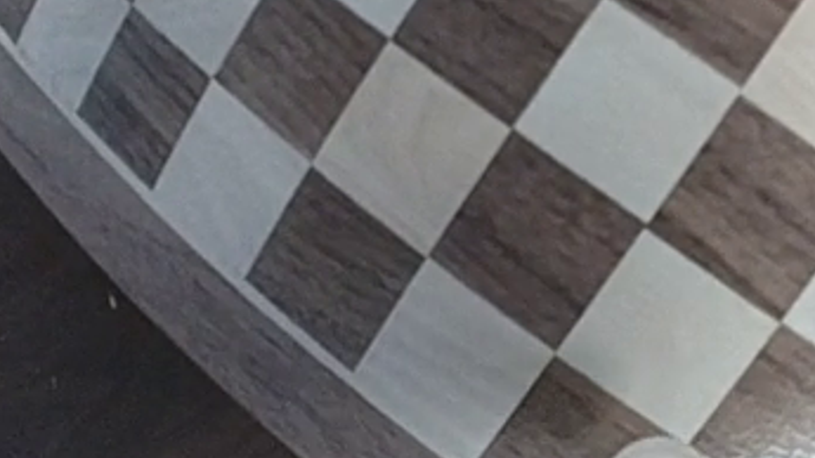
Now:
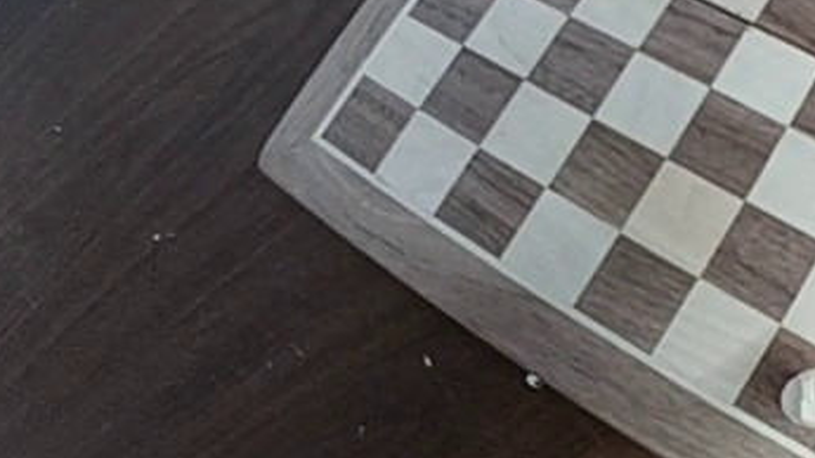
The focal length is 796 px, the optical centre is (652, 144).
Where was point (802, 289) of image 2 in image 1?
[596, 297]
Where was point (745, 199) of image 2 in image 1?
[513, 126]
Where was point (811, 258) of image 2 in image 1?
[618, 245]
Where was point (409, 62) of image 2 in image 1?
out of view
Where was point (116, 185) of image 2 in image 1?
out of view
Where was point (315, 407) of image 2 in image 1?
[8, 343]
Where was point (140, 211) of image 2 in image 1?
out of view
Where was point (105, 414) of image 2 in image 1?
out of view
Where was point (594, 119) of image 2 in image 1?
out of view
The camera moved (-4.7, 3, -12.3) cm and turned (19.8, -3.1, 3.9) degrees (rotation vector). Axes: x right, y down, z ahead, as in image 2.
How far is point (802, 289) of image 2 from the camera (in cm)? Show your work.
Same point in image 1: (596, 297)
Lens distortion: small
Corrected for the turn = (596, 297) rotated by (-19.8, 3.1, -3.9) degrees = (657, 618)
Disparity in y = 618 - 289 = 329 px
Pixels from centre = 618 - 144 = 474 px
Depth = (focal length · move down - pixels from centre · move ahead) / disparity = (796 · 3 - 474 · (-12.3)) / 329 = (2388 - (-5830.2)) / 329 = 8218.2 / 329 = 25.0 cm
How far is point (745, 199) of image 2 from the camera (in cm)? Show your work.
Same point in image 1: (513, 126)
Lens distortion: small
Corrected for the turn = (513, 126) rotated by (-19.8, 3.1, -3.9) degrees = (560, 418)
Disparity in y = 418 - 199 = 219 px
Pixels from centre = 418 - 144 = 274 px
Depth = (focal length · move down - pixels from centre · move ahead) / disparity = (796 · 3 - 274 · (-12.3)) / 219 = (2388 - (-3370.2)) / 219 = 5758.2 / 219 = 26.3 cm
